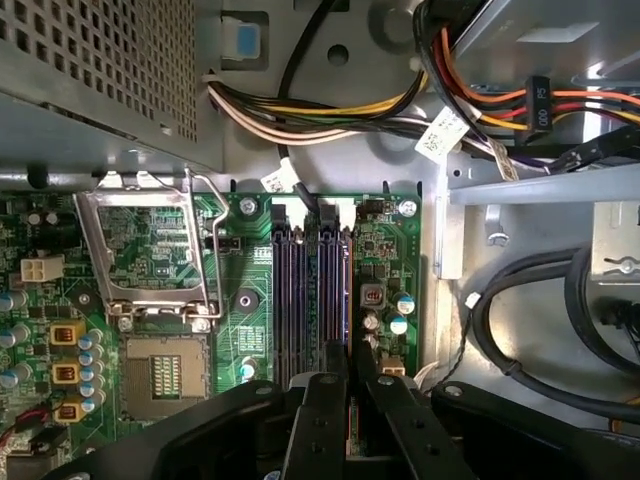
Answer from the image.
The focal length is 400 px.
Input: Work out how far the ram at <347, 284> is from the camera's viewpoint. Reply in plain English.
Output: Maybe 16.1 cm.
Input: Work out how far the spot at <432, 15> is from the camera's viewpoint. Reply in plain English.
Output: Maybe 12.2 cm.
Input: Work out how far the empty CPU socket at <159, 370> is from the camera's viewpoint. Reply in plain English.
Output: Maybe 18.5 cm.
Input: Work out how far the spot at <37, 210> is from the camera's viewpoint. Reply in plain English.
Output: Maybe 17.8 cm.
